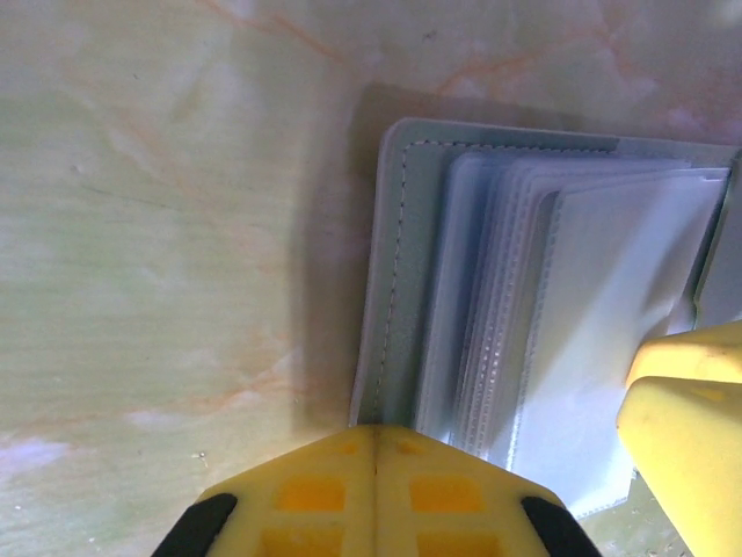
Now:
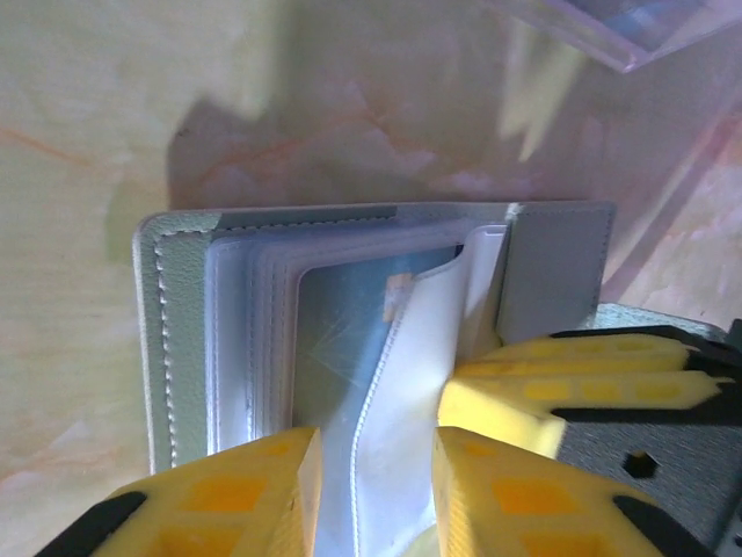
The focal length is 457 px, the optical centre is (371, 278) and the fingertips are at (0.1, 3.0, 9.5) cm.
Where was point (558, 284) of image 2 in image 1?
out of view
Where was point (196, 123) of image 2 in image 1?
[444, 25]
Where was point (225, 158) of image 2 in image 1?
[464, 68]
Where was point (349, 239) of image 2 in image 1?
[588, 165]
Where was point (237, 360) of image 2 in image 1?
[462, 291]
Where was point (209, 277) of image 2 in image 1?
[448, 195]
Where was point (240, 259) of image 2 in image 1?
[481, 177]
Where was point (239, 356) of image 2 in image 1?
[465, 287]
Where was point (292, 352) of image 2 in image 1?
[520, 284]
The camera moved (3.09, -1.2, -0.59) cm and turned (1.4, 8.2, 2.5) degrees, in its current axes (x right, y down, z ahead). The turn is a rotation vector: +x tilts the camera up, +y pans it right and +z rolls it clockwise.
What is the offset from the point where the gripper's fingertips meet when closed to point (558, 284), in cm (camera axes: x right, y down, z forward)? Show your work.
In image 1: out of view, so can't triangulate
Depth by eye ~ 15.7 cm
Right of the camera = (x - centre x) * depth / focal length = (558 - 371) * 15.7 / 457 = 6.4 cm
Down from the camera = (y - centre y) * depth / focal length = (284 - 278) * 15.7 / 457 = 0.2 cm
Offset = (right, down, depth) - fingertips = (6.4, 0.2, 15.7) - (0.1, 3.0, 9.5) = (6.3, -2.8, 6.2) cm
Between the fingers? no
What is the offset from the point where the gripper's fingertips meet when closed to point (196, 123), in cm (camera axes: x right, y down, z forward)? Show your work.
In image 1: (444, 25)
Lens distortion: small
With the camera's turn undone = (444, 25) rotated by (-1.4, -8.2, -2.5) degrees = (367, 41)
Shift in x = 367 - 196 = 171 px
Pixels from centre = 367 - 371 = -4 px
Depth = (focal length * move right - pixels from centre * move ahead) / shift = (457 * 3.09 - (-4) * (-0.59)) / 171 = (1412.13 - 2.36) / 171 = 1409.77 / 171 = 8.2 cm
Right of the camera = (x - centre x) * depth / focal length = (196 - 371) * 8.2 / 457 = -3.1 cm
Down from the camera = (y - centre y) * depth / focal length = (123 - 278) * 8.2 / 457 = -2.8 cm
Offset = (right, down, depth) - fingertips = (-3.1, -2.8, 8.2) - (0.1, 3.0, 9.5) = (-3.2, -5.8, -1.3) cm
Between the fingers? no
